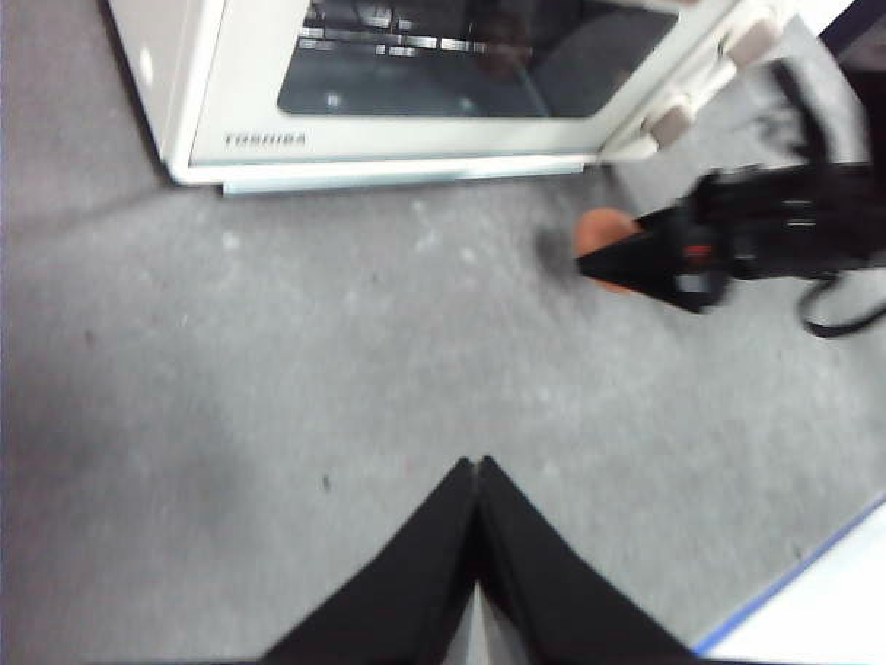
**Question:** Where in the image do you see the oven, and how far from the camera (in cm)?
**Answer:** <264, 111>, 31.0 cm

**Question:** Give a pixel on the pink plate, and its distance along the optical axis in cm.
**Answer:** The camera can't see the pink plate from here.

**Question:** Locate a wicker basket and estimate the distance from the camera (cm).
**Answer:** No wicker basket in view, so I can't say.

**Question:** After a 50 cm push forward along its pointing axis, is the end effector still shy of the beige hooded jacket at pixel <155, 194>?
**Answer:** No beige hooded jacket in view, so I can't say.

